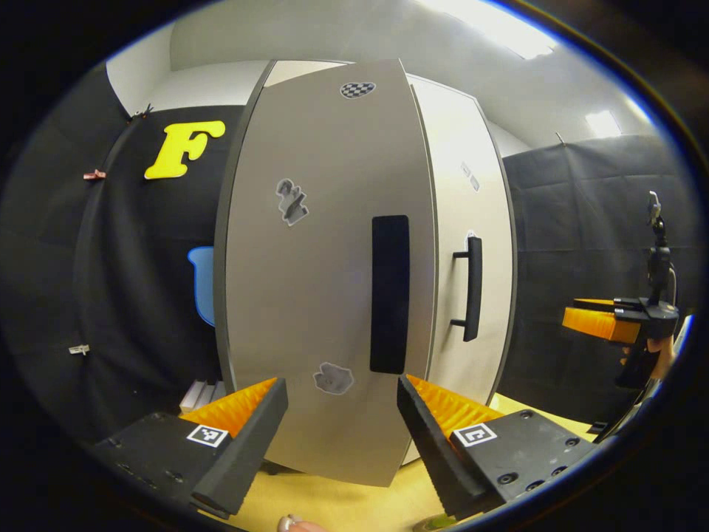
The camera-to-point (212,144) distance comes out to twenty-seven inches.
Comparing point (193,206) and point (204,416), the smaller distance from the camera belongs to point (204,416).
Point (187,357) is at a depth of twenty-five inches.
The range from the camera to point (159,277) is twenty-four inches.
